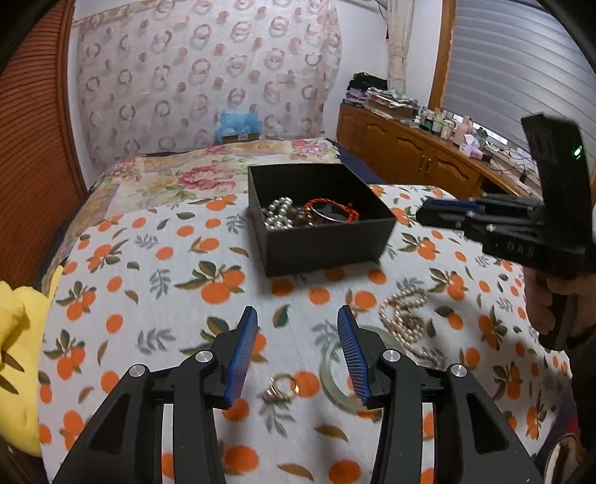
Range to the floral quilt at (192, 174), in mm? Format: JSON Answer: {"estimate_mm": 1003}
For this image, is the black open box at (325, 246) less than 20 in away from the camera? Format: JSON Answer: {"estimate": true}
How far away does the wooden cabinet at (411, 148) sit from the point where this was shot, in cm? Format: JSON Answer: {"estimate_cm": 138.1}
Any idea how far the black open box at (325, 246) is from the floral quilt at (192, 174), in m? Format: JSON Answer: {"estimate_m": 1.012}
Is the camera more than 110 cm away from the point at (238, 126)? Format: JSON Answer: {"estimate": true}
